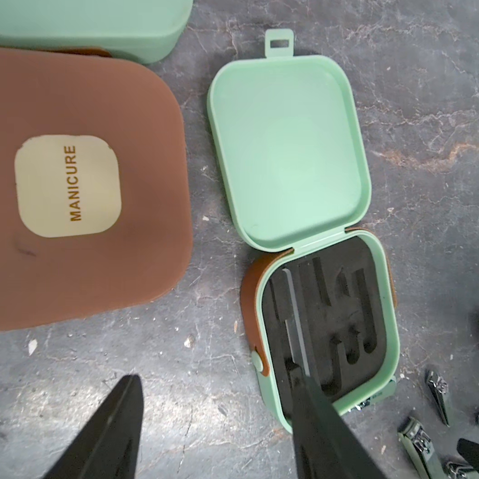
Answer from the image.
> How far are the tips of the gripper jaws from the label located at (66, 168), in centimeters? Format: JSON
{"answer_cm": 10.1}
